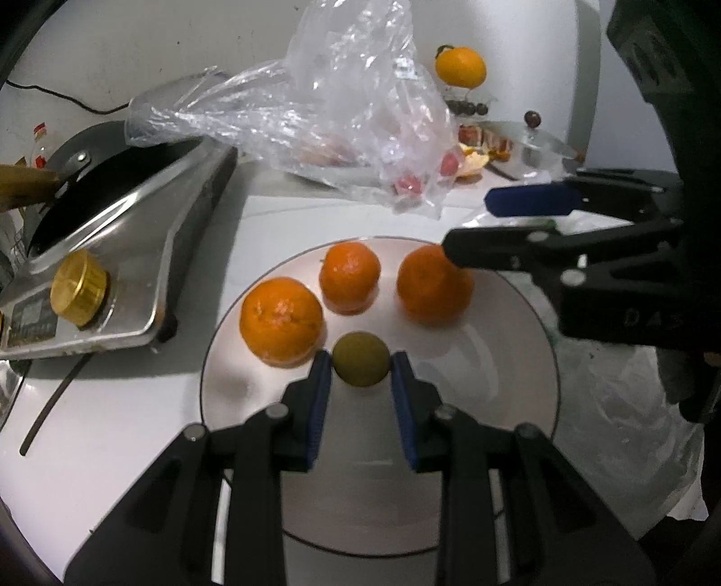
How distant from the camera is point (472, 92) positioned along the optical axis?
39.2cm

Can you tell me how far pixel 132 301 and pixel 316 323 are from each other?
0.318ft

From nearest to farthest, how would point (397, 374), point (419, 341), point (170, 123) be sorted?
point (397, 374) < point (419, 341) < point (170, 123)

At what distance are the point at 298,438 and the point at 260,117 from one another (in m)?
0.316

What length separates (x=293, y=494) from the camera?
0.295 ft

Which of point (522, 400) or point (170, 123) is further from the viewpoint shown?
point (170, 123)

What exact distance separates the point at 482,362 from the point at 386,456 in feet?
0.245

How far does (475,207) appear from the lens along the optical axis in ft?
0.917

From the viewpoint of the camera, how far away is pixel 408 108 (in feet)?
0.802

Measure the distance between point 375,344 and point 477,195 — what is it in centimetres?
27.0

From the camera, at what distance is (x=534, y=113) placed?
0.288 m

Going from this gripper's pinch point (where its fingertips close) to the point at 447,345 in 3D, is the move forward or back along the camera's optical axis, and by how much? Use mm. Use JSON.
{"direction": "forward", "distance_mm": 21}

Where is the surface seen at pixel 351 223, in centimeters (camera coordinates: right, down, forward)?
(-0.6, -6.5, 26.0)

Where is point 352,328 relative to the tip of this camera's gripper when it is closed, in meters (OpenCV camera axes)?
(-0.003, -0.013, 0.033)

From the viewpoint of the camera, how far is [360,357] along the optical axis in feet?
0.370

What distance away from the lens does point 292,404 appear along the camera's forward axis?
0.278 ft

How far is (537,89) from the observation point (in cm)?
48.9

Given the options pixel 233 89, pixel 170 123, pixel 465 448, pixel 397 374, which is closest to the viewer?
pixel 465 448

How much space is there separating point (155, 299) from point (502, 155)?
427 millimetres

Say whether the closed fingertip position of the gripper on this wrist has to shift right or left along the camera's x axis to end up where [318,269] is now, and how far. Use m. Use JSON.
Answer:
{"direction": "left", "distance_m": 0.025}

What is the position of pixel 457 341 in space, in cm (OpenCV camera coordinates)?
(5.8, 2.9, 15.3)

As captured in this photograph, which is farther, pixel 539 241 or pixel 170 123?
pixel 170 123

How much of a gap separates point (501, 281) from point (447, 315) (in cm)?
4.2

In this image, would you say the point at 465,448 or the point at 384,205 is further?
the point at 384,205

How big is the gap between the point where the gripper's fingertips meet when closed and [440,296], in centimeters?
5.4

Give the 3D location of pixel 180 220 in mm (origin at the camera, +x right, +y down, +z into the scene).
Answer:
(-106, -42, 136)

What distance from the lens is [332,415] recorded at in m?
0.127
